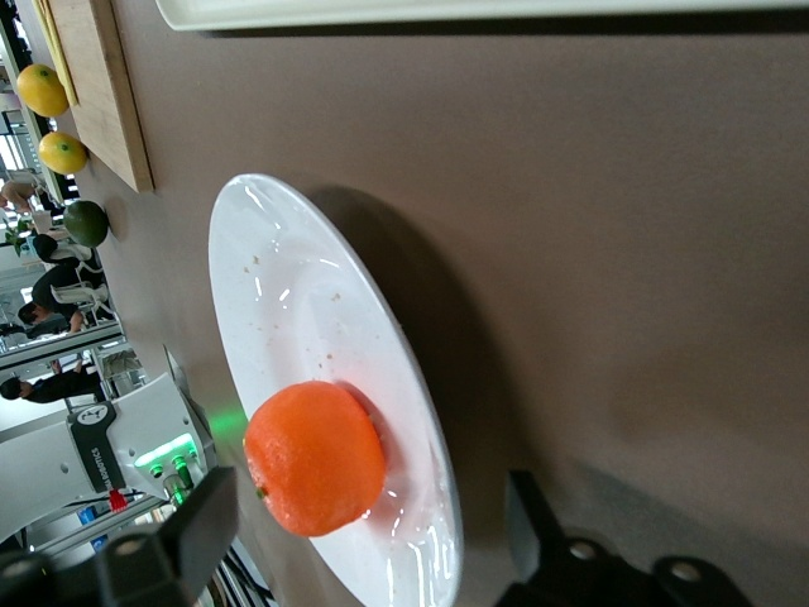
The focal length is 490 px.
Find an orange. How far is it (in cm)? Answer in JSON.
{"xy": [312, 449], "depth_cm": 21.0}
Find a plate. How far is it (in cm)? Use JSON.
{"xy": [305, 315], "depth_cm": 25.7}
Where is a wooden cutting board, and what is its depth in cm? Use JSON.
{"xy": [105, 114], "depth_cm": 50.0}
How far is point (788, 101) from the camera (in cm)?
8.8
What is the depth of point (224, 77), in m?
0.280
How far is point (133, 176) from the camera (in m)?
0.486
